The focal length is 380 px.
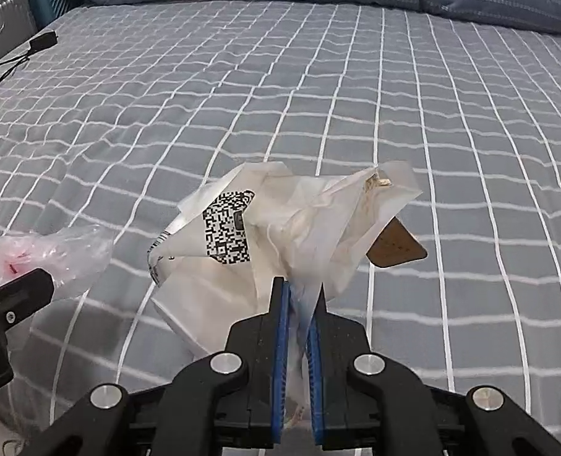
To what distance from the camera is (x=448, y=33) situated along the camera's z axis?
1.989 feet

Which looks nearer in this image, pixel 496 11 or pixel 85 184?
pixel 85 184

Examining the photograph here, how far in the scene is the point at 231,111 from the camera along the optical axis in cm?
40.5

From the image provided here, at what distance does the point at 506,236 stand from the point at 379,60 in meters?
0.348

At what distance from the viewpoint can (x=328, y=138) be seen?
1.179 feet

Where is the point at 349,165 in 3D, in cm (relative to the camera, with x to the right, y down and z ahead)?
(6.1, -5.5, 33.1)

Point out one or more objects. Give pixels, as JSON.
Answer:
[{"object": "brown tag", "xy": [396, 251]}]

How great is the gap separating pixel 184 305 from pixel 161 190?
0.206 m

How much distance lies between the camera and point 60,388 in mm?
205

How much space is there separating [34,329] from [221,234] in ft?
0.636

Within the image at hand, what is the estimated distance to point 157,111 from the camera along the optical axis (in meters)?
0.417

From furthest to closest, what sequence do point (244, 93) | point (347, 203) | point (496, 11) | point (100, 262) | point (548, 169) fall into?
1. point (496, 11)
2. point (244, 93)
3. point (548, 169)
4. point (100, 262)
5. point (347, 203)

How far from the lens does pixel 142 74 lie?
19.91 inches

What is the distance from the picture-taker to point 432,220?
0.279 m

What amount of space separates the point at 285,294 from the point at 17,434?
255 mm

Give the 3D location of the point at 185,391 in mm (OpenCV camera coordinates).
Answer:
(-19, 33, 71)

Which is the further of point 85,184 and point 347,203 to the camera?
point 85,184

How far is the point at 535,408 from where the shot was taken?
0.548 feet
